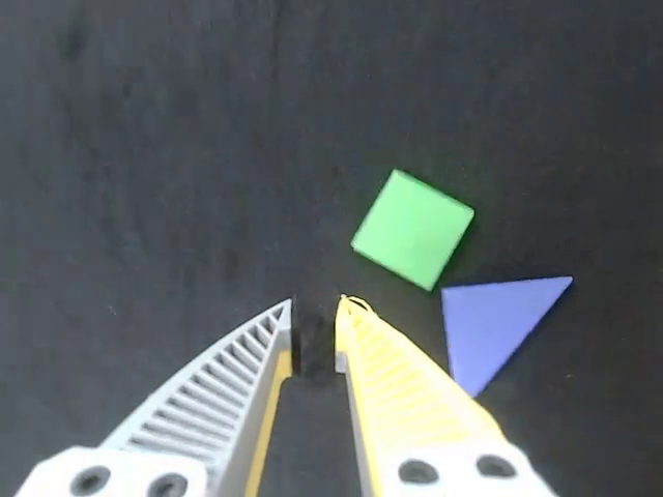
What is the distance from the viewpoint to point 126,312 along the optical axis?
19.3 cm

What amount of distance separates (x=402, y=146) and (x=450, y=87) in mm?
30

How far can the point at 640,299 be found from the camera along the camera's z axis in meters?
0.173

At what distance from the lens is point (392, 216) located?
17.8cm

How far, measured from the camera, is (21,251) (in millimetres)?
201

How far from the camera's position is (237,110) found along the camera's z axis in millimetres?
197

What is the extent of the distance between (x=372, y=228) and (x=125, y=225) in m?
0.103

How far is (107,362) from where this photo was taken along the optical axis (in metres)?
0.192

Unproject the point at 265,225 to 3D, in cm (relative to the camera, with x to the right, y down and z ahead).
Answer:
(-2.2, -0.7, 19.2)

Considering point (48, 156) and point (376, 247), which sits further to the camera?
point (48, 156)

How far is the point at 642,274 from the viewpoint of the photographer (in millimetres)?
174

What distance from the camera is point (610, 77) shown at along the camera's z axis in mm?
180

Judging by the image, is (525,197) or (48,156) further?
(48,156)

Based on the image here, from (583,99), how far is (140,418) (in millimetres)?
185

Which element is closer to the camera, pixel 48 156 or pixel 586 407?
pixel 586 407

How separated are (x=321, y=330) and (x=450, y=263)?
0.056m

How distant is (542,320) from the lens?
17.6cm

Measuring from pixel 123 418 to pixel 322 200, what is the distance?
0.119 m

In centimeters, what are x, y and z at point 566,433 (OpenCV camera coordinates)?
(9.0, 7.0, 17.4)

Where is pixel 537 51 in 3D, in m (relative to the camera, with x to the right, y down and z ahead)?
(0.084, -0.074, 0.183)
